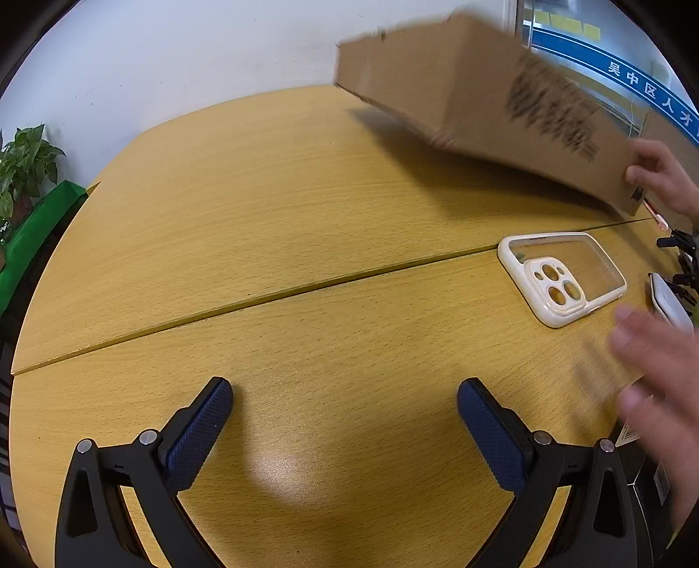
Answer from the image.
Q1. How far into the scene is the spot at pixel (x=279, y=411), counting from the camera?
Options: 11.0 centimetres | 18.7 centimetres
A1. 11.0 centimetres

Q2. If you stretched a string from the spot at pixel (x=304, y=465) straight to the spot at pixel (x=164, y=257), how long would it be?
Options: 37.0 centimetres | 17.5 centimetres | 8.2 centimetres | 3.9 centimetres
A2. 17.5 centimetres

Q3. Pick the farther one: the spot at pixel (x=304, y=134) or the spot at pixel (x=173, y=303).
Options: the spot at pixel (x=173, y=303) | the spot at pixel (x=304, y=134)
A3. the spot at pixel (x=304, y=134)

